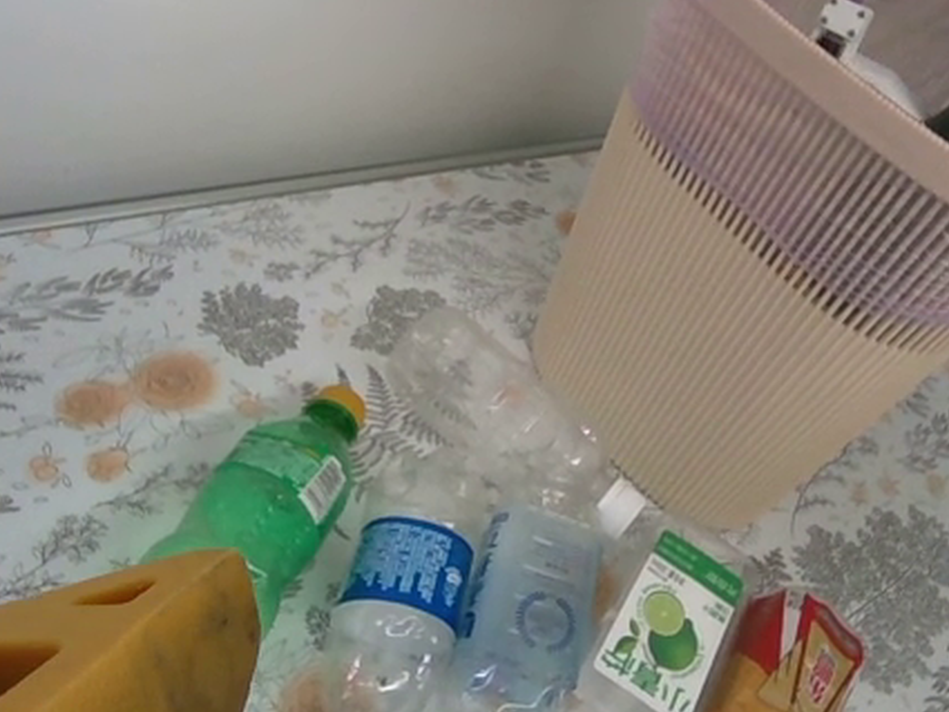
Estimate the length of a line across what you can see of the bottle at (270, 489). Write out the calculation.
True size ≈ 5.8 cm
Edge pixels: (223, 460), (331, 527)
Apparent size = √((331 - 223)² + (527 - 460)²) = 127 px
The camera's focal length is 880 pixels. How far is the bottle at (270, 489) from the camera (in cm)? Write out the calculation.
Distance = focal length · true size / apparent size = 880 · 5.8 / 127 = 40.2 cm
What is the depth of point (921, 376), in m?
0.431
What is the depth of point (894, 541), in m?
0.592
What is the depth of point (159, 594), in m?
0.079
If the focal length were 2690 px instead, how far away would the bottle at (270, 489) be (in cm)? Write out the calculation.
Distance = focal length · true size / apparent size = 2690 · 5.8 / 127 = 122.9 cm
